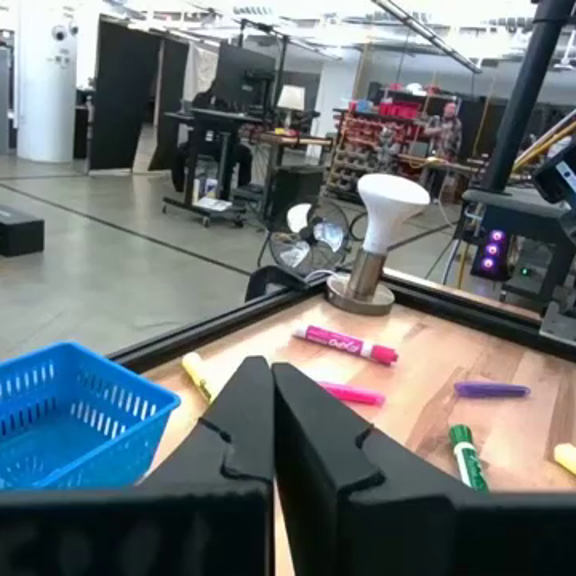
For a person standing where the camera is and facing the same way, which hand, right or left, is farther from the glossy yellow marker at (570, 456)?
Answer: left
Is the gripper's horizontal pixel coordinate larger or smaller than the glossy yellow marker at (570, 456)'s, when x is measured from the left edge of the camera image?
Answer: smaller
